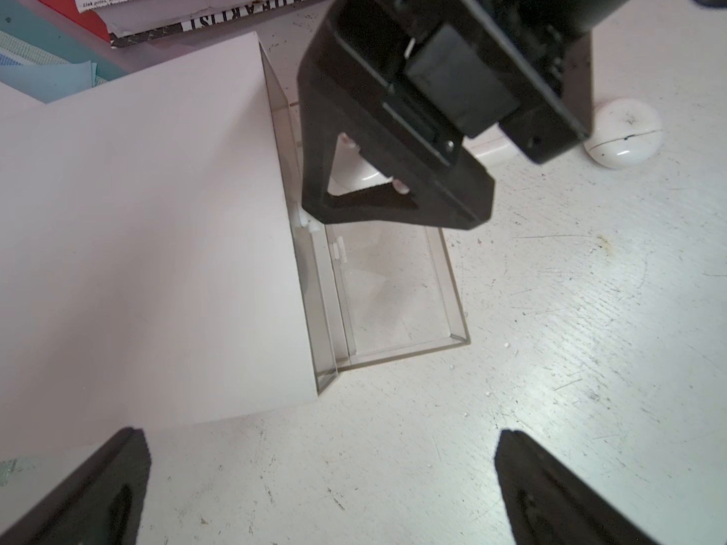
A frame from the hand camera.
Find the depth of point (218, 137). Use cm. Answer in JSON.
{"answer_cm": 14.5}
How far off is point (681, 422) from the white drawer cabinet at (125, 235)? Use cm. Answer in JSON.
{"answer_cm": 35.7}
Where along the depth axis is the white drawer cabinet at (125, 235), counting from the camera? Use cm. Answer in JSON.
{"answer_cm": 14.3}
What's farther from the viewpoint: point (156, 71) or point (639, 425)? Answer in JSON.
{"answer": "point (639, 425)"}
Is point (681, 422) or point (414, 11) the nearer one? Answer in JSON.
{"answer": "point (414, 11)"}
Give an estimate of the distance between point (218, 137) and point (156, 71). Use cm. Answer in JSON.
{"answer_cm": 5.0}
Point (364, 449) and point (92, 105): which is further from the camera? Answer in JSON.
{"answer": "point (364, 449)"}
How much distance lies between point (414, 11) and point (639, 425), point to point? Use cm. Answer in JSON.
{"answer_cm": 29.2}
